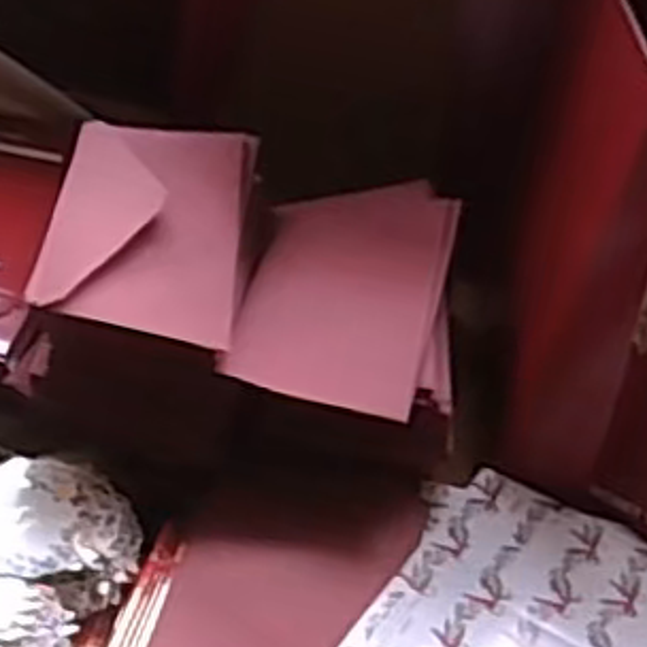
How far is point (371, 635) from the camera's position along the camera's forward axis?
1.736 ft

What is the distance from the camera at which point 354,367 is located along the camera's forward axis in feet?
1.964

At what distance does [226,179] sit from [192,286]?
3.32 inches

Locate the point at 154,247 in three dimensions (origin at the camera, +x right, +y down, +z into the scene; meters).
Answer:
(-0.083, -0.037, 0.605)

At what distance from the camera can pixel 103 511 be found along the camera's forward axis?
56.4cm

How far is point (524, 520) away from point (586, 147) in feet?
0.594

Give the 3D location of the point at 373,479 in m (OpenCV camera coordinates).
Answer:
(0.025, 0.079, 0.626)

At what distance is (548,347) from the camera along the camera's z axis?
607 mm

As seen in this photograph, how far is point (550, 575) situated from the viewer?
58.7 cm

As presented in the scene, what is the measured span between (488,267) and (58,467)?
1.089 feet

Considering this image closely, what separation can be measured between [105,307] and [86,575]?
0.406 feet

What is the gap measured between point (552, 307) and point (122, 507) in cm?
22.4

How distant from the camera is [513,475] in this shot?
64.1cm

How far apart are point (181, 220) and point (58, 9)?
285 millimetres

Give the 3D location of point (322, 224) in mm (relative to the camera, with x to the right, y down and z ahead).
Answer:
(-2, -54, 696)

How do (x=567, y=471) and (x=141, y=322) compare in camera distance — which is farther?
(x=567, y=471)

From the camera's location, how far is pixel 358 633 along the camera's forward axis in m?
0.529

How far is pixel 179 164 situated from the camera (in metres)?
0.655

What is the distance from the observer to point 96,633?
1.739 feet

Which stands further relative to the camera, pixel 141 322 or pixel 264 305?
pixel 264 305
